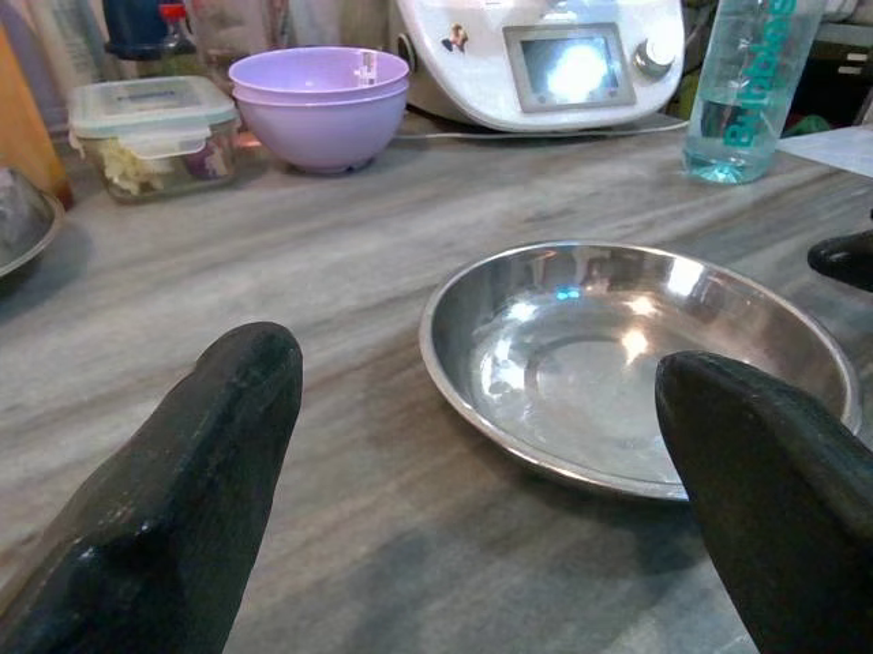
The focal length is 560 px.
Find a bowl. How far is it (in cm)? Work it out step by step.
Pixel: (322, 136)
Opposite edges: (259, 137), (396, 129)
Size in pixels = √((396 - 259)² + (137 - 129)²) = 137 px
Physical size ≈ 10.5 cm
Distance = focal length · physical size / size in pixels = 560 · 10.5 / 137 = 42.9 cm
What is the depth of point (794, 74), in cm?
38.8
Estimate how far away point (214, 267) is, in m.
0.307
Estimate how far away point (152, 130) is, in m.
0.372
